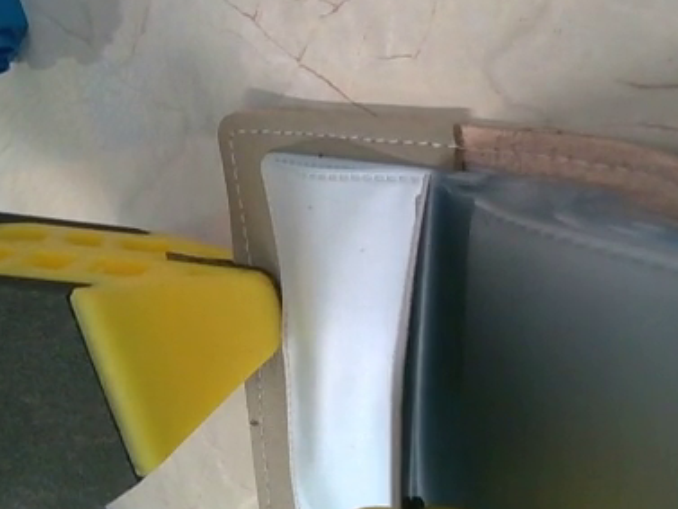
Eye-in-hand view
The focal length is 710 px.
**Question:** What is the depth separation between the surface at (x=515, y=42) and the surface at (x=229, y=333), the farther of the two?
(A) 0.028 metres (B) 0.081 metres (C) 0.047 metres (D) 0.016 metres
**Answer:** C

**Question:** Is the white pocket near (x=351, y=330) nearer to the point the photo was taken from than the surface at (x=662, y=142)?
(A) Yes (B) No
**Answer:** B

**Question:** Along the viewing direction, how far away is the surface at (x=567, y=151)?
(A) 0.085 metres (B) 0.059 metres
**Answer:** A

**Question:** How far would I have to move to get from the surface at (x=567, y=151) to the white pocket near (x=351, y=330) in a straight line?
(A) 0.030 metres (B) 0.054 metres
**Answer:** B

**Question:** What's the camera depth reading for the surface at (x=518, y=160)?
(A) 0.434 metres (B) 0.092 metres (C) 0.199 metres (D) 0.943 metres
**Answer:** B

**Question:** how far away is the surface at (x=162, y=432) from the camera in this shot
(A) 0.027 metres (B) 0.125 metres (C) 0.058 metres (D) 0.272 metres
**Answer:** B

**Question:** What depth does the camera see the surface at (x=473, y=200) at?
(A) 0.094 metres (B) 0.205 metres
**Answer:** A

